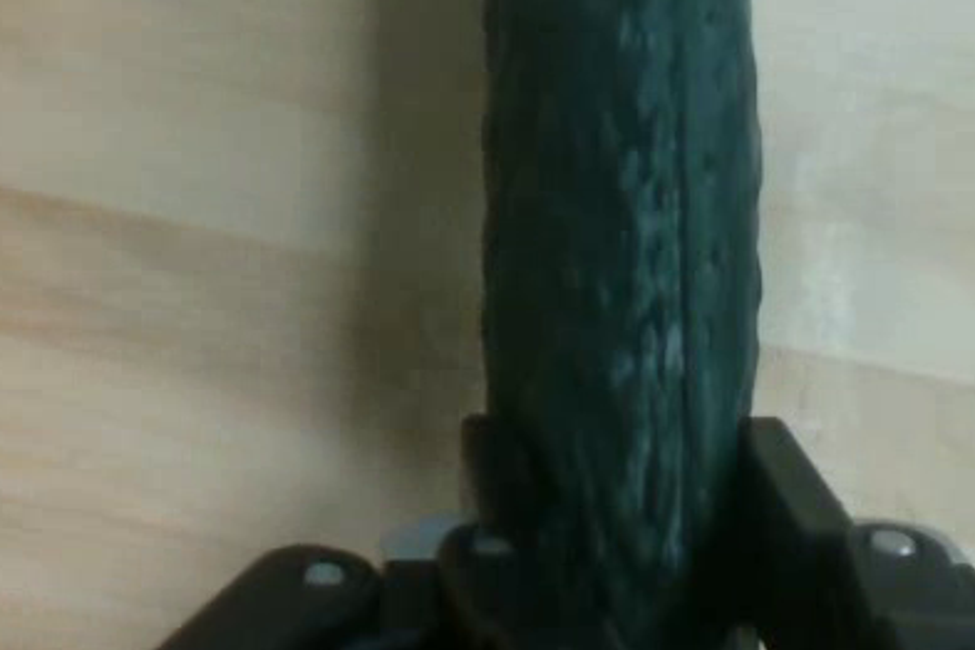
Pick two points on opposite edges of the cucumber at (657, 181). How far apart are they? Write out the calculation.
True size ≈ 3.1 cm
Edge pixels: (487, 184), (760, 180)
Size in pixels = sqrt((760 - 487)^2 + (184 - 180)^2) = 273 px
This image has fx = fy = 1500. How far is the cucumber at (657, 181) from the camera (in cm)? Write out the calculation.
Depth = focal length * true size / size in pixels = 1500 * 3.1 / 273 = 17.0 cm
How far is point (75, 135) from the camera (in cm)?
24.0
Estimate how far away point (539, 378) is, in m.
0.16
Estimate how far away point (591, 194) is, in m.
0.16
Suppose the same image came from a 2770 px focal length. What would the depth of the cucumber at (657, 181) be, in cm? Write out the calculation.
Depth = focal length * true size / size in pixels = 2770 * 3.1 / 273 = 31.5 cm
